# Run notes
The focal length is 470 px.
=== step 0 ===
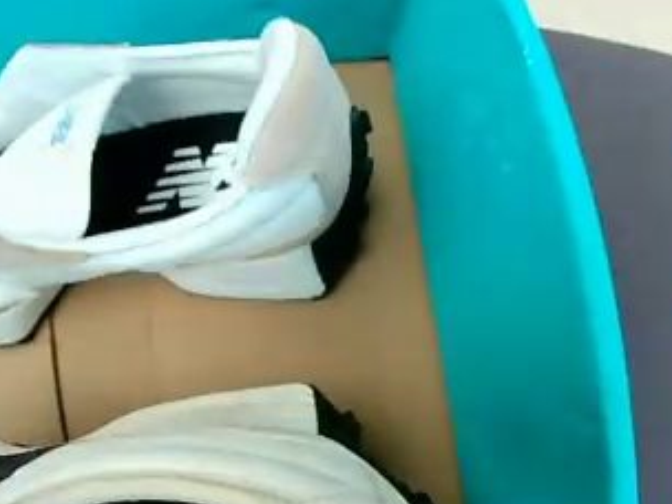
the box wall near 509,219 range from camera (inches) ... 5.3
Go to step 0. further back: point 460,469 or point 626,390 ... point 460,469
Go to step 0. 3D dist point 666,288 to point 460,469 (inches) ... 7.1
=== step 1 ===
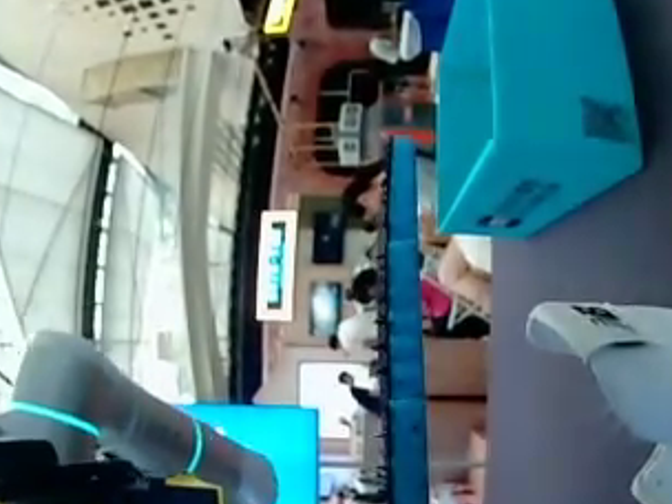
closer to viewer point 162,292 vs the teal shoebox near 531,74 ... teal shoebox near 531,74
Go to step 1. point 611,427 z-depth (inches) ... 14.4
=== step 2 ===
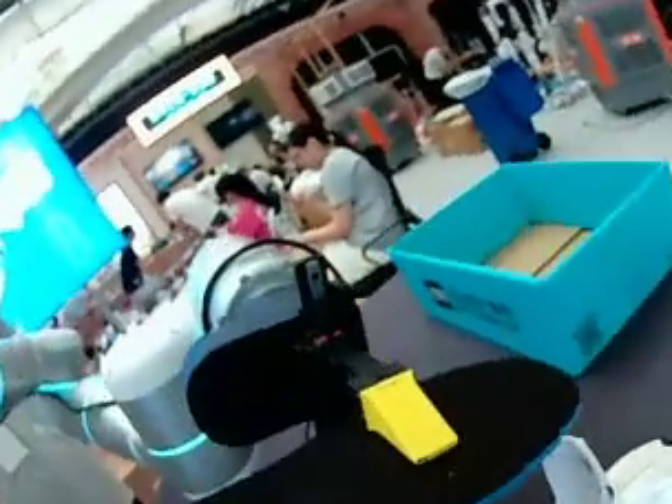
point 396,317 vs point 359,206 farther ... point 359,206
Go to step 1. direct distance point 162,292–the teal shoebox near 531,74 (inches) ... 234.1
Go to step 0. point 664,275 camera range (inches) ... 9.7
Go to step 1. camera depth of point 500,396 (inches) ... 30.7
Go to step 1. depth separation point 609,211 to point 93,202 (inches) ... 203.7
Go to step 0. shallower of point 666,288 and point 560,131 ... point 560,131
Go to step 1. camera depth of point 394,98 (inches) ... 216.4
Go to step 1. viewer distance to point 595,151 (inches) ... 13.8
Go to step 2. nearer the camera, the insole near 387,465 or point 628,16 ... insole near 387,465
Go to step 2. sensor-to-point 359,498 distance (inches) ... 6.1
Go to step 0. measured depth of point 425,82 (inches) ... 8.0
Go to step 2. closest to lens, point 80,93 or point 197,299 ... point 197,299
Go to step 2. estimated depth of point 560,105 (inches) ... 177.7
